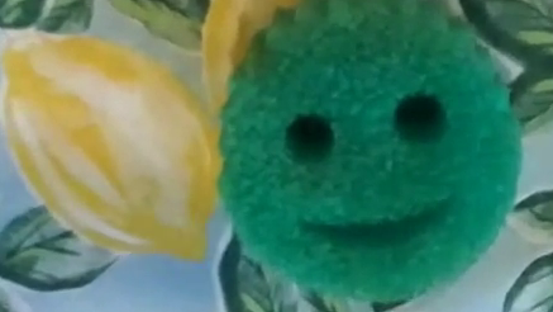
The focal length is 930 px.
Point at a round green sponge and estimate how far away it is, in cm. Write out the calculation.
Pixel: (372, 131)
Opposite edges: (222, 121), (519, 163)
Size in pixels = √((519 − 222)² + (163 − 121)²) = 300 px
True size ≈ 9.1 cm
Depth = focal length × true size ÷ size in pixels = 930 × 9.1 ÷ 300 = 28.2 cm
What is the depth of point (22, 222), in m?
0.33
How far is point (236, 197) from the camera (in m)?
0.29
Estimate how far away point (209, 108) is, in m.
0.32
